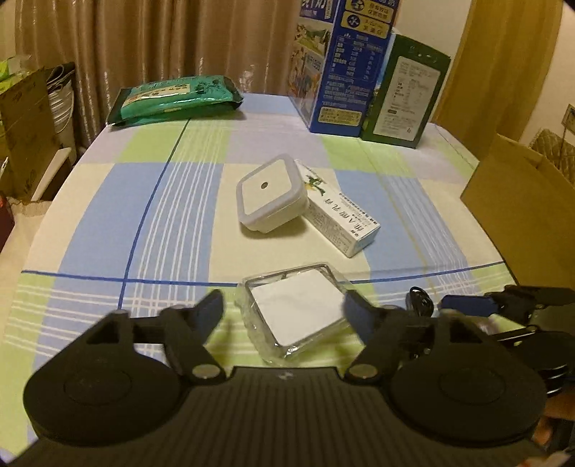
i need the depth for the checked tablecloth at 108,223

22 cm

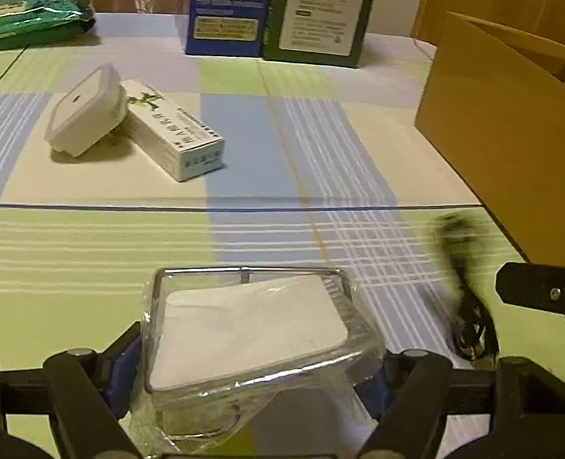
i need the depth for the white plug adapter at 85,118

28 cm

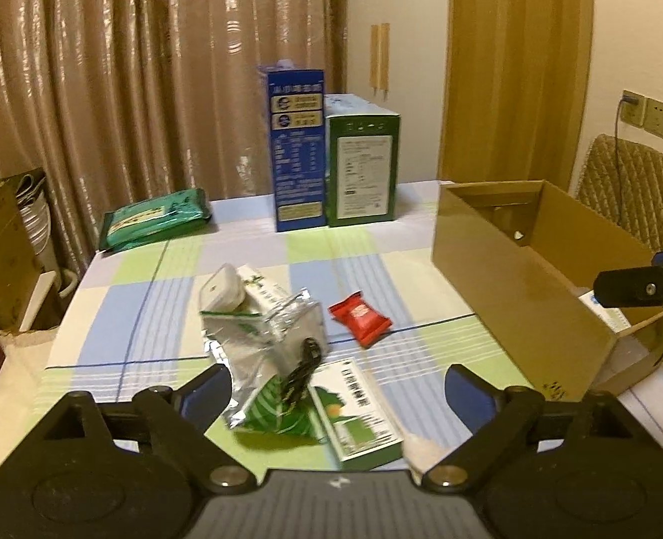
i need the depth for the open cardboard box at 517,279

36 cm

